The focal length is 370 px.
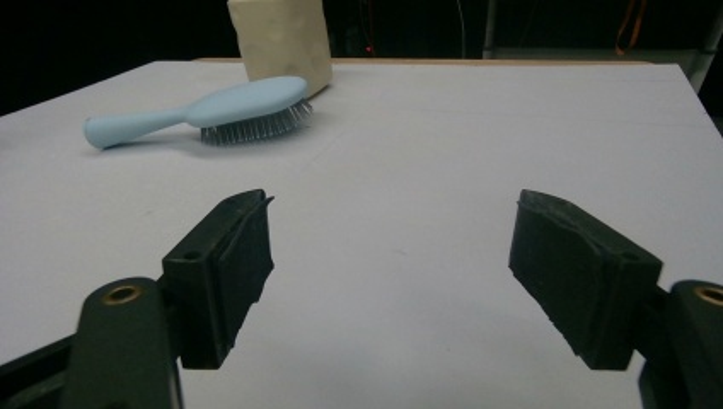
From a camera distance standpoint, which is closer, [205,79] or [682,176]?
[682,176]

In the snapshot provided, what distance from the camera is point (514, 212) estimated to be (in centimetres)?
21.9

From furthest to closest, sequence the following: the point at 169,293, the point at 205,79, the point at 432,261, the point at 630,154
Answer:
the point at 205,79
the point at 630,154
the point at 432,261
the point at 169,293

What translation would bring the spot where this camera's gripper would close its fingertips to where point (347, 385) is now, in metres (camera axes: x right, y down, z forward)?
(-0.014, 0.065, 0.032)

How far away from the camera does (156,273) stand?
208mm

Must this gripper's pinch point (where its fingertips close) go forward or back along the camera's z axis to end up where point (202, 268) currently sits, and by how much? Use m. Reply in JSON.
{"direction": "back", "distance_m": 0.048}

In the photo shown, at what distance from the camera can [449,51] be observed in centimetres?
177.4

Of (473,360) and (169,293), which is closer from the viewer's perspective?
(169,293)

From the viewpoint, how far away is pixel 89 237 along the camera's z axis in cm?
24.6

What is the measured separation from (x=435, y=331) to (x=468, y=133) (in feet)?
0.647

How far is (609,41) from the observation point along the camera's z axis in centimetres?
140.8

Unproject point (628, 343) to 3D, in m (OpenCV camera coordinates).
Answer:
(0.052, 0.027, 0.072)

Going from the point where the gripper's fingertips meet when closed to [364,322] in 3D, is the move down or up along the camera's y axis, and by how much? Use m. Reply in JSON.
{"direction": "down", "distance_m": 0.047}

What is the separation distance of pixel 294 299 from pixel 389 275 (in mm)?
49

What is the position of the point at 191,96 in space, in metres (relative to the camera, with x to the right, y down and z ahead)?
(-0.224, -0.143, 0.489)

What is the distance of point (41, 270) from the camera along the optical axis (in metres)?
0.224

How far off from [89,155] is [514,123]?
0.401 metres

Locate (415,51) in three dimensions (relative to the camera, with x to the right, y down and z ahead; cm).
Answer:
(28.1, -79.0, 191.7)

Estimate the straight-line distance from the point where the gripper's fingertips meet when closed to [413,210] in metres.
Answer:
0.122

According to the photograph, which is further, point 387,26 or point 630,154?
point 387,26

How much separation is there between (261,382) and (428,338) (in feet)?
0.234

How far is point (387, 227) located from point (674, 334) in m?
0.165

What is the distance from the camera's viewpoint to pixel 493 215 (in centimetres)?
21.9

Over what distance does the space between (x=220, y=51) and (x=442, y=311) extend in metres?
1.697

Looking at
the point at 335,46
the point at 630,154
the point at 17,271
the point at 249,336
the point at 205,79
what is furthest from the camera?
the point at 335,46

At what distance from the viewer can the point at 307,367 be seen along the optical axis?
15.3cm

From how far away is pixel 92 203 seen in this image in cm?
28.4
